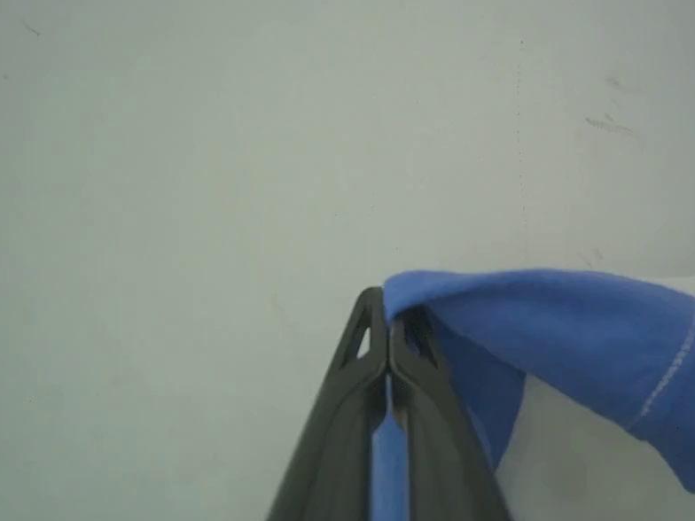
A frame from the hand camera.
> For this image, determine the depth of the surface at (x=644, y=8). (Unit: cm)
20.9
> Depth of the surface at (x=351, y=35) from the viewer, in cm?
24.3
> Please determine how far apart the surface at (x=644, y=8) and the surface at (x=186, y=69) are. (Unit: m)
0.257
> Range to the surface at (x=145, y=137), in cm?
27.0
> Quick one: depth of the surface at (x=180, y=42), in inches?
9.8
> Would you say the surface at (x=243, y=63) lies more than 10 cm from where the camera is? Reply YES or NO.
YES
